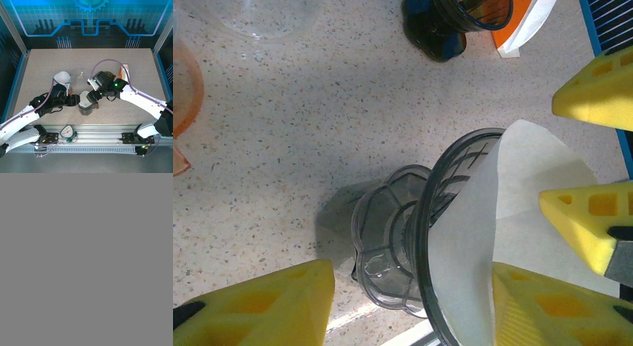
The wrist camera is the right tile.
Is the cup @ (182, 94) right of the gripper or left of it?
Left
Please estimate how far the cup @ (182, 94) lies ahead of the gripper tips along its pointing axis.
142 mm
